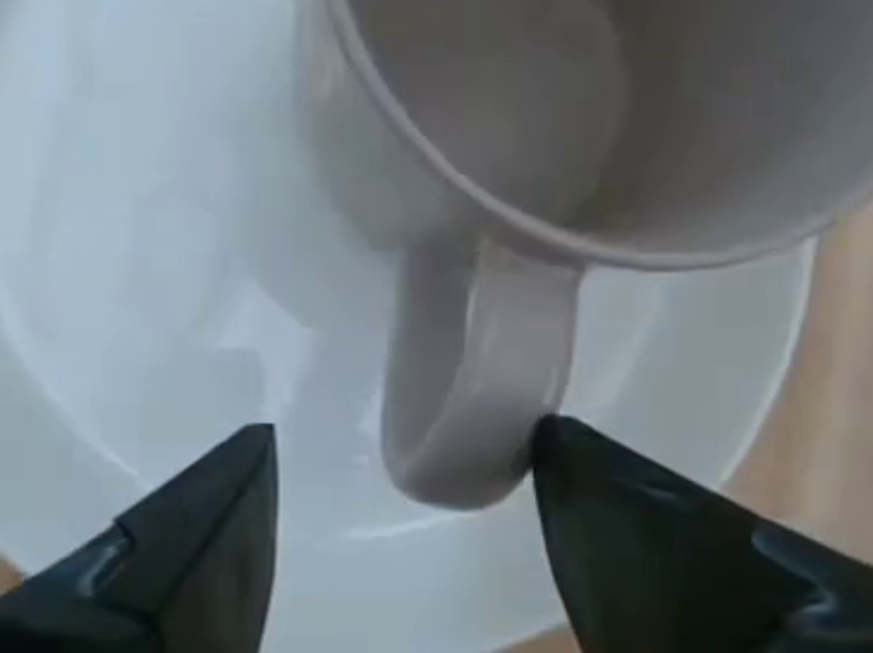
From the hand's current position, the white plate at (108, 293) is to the left.
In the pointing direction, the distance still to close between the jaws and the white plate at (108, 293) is 0.083 meters.
